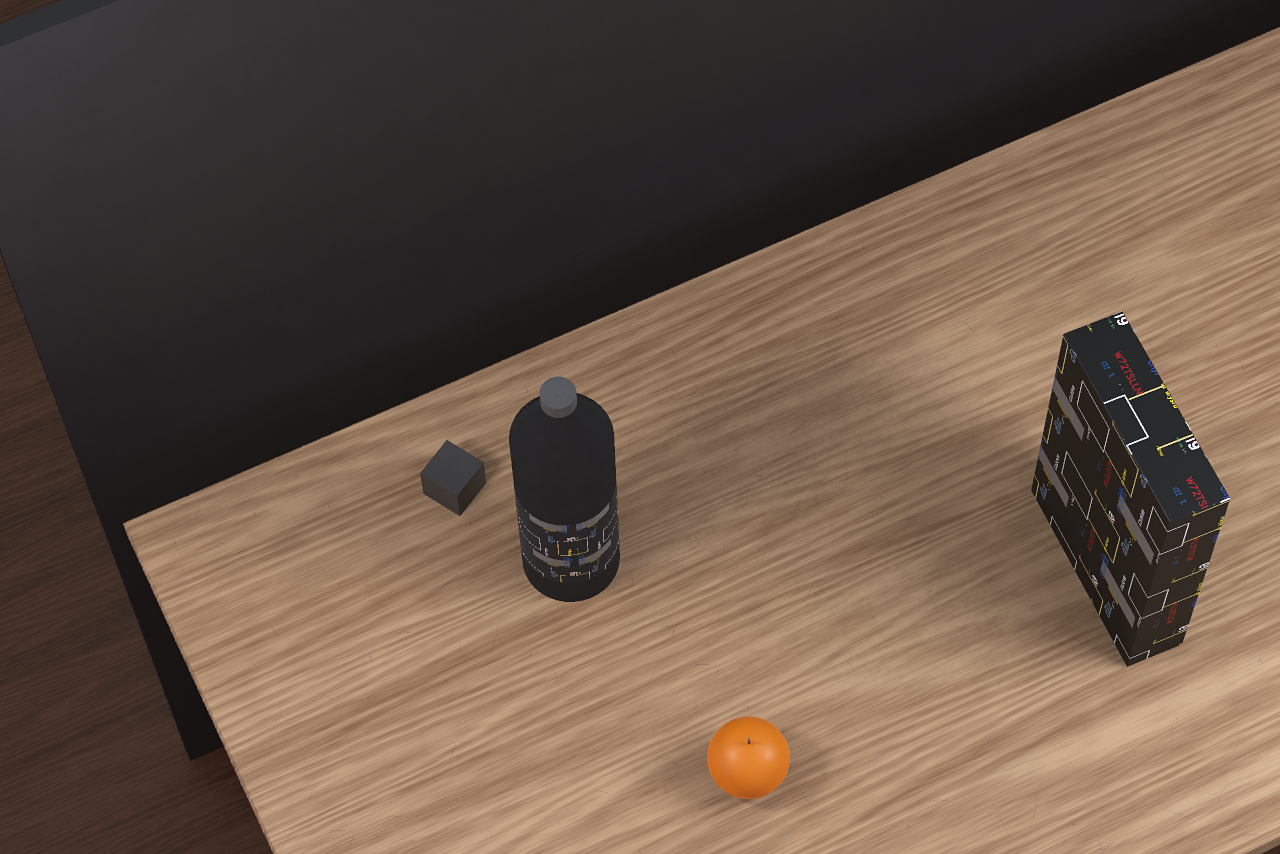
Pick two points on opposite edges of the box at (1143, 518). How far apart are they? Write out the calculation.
Physical size ≈ 25.2 cm
Endpoints: (1058, 361), (1193, 609)
Size in pixels = √((1193 − 1058)² + (609 − 361)²) = 282 px
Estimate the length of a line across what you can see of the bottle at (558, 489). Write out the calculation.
Physical size ≈ 8.5 cm
Endpoints: (515, 493), (616, 484)
Size in pixels = √((616 − 515)² + (493 − 484)²) = 101 px
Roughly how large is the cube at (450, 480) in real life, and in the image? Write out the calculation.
Physical size ≈ 5.3 cm
Endpoints: (437, 502), (468, 453)
Size in pixels = √((468 − 437)² + (502 − 453)²) = 58 px
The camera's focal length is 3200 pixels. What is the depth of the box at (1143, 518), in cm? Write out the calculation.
Distance = focal length × physical size ÷ size in pixels = 3200 × 25.2 ÷ 282 = 286.0 cm
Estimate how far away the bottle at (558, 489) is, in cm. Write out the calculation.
Distance = focal length × physical size ÷ size in pixels = 3200 × 8.5 ÷ 101 = 269.3 cm
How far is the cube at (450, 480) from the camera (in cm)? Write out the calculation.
Distance = focal length × physical size ÷ size in pixels = 3200 × 5.3 ÷ 58 = 292.4 cm
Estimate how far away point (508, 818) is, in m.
2.757
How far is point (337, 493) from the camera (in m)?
2.907
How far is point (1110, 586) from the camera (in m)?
2.774
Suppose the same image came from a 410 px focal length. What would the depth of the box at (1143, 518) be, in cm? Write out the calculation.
Distance = focal length × physical size ÷ size in pixels = 410 × 25.2 ÷ 282 = 36.6 cm
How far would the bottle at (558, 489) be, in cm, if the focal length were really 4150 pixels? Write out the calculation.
Distance = focal length × physical size ÷ size in pixels = 4150 × 8.5 ÷ 101 = 349.3 cm
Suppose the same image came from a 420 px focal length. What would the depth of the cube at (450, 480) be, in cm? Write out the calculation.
Distance = focal length × physical size ÷ size in pixels = 420 × 5.3 ÷ 58 = 38.4 cm
